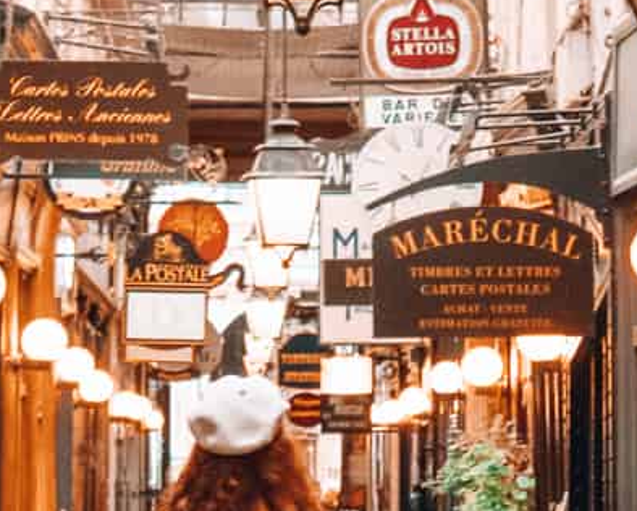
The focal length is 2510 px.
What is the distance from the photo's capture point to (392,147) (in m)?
18.5

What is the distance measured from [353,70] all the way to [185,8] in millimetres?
7779

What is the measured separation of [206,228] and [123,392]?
634 cm

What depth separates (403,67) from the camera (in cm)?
1772

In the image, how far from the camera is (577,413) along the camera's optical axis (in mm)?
15320

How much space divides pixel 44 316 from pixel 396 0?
15.3ft

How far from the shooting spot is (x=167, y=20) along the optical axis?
3858 centimetres

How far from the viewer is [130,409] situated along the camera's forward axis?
3133 centimetres

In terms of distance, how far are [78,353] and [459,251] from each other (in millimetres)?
9190

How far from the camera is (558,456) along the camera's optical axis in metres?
16.9

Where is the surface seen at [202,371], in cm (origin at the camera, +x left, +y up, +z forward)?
(198, -198, 4296)

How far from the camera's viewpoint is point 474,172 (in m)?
13.2

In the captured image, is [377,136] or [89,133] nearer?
[89,133]

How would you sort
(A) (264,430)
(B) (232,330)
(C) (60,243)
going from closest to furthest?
1. (A) (264,430)
2. (C) (60,243)
3. (B) (232,330)

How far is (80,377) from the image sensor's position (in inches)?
888

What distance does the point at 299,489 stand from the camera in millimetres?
6814

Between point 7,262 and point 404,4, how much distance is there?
3.41 meters

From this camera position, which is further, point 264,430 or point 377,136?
point 377,136

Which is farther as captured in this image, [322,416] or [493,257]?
[322,416]

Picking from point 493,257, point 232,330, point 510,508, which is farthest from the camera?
point 232,330

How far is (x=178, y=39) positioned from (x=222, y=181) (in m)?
3.88

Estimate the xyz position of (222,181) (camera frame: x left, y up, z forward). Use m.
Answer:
(1.32, 1.01, 34.29)

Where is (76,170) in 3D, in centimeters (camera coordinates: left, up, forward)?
(155, 55, 1612)
